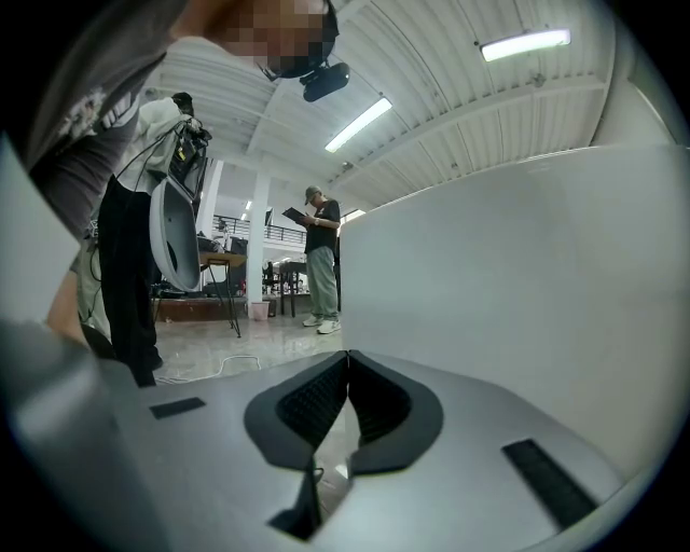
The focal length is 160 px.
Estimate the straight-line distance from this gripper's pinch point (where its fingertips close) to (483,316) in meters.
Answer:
0.17

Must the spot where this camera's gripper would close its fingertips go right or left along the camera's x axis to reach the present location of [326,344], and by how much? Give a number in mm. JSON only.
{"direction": "left", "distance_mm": 136}

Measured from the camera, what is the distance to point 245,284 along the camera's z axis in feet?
9.00

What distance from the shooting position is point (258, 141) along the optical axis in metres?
2.25

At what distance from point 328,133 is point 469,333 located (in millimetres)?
3206

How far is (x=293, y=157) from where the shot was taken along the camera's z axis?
109.22 inches

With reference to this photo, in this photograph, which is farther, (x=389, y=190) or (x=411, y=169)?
(x=389, y=190)

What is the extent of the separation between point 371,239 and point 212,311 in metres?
2.64

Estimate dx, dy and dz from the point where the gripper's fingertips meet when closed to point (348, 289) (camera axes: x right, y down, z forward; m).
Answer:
(0.016, -0.022, 0.195)

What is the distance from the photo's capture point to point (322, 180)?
3.51 meters

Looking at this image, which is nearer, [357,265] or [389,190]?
[357,265]

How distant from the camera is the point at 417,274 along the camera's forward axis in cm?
20.7

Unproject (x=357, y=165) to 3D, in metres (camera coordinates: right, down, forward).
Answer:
(0.263, -2.066, 2.791)

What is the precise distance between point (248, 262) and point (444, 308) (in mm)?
2672

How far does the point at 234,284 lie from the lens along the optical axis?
2.60 m

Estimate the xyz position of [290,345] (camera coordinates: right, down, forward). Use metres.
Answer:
(-0.433, 0.592, 1.232)

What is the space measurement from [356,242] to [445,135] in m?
3.43

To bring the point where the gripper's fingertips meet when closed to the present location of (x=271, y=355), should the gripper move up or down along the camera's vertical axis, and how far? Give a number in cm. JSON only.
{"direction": "down", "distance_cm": 51.6}

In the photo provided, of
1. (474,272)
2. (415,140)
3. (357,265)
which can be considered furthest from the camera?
(415,140)

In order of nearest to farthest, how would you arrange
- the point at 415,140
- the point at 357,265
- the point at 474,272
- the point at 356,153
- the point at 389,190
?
the point at 474,272 < the point at 357,265 < the point at 415,140 < the point at 356,153 < the point at 389,190

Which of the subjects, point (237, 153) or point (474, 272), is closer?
point (474, 272)

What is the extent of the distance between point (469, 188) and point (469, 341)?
183 mm

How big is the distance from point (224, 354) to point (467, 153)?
4.68 metres

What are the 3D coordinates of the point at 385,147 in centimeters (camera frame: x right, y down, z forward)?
(75.5, -228.1, 247.3)

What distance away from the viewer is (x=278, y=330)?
66.92 inches

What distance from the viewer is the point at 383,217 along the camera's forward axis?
0.827 ft

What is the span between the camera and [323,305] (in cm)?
172.1
